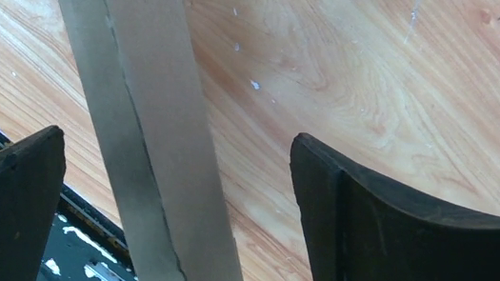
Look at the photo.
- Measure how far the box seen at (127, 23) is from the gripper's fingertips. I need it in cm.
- 5.2 cm
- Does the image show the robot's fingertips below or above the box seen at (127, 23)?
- below
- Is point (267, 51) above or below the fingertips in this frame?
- above
